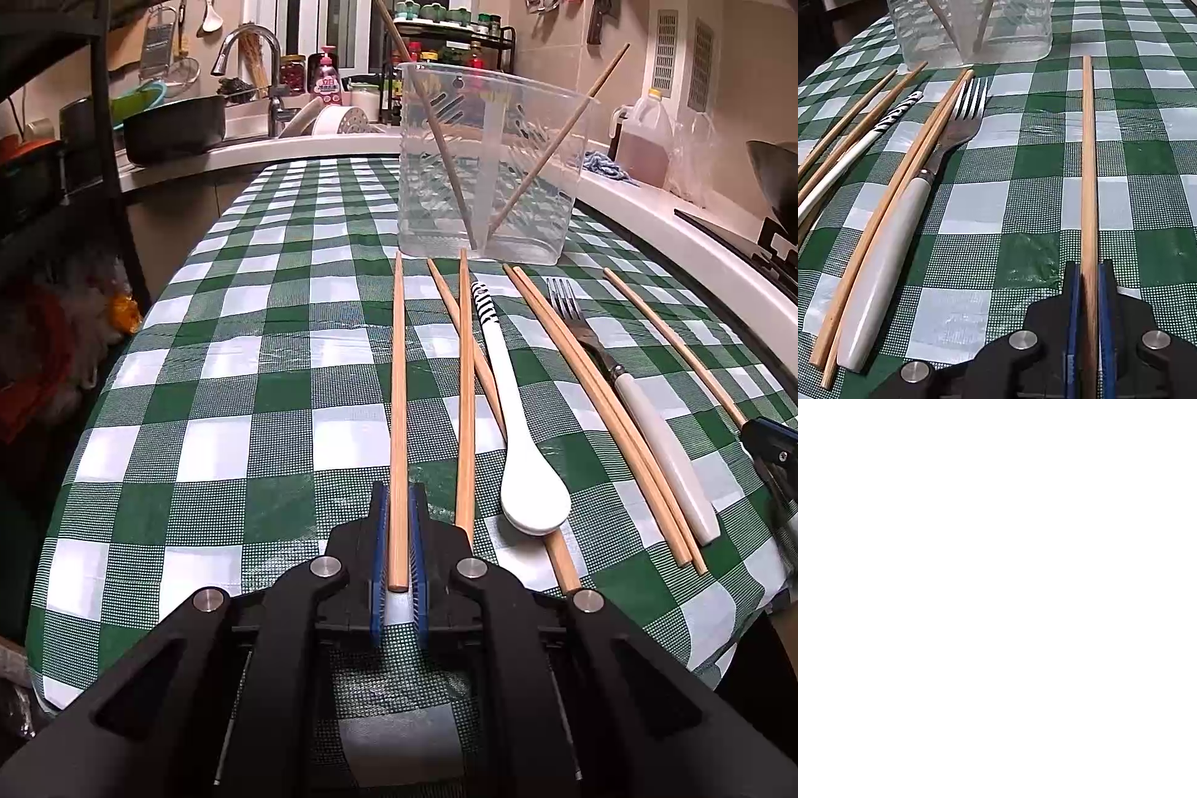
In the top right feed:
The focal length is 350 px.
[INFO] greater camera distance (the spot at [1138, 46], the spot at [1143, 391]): the spot at [1138, 46]
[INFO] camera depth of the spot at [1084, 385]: 10 centimetres
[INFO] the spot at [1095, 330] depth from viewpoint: 11 centimetres
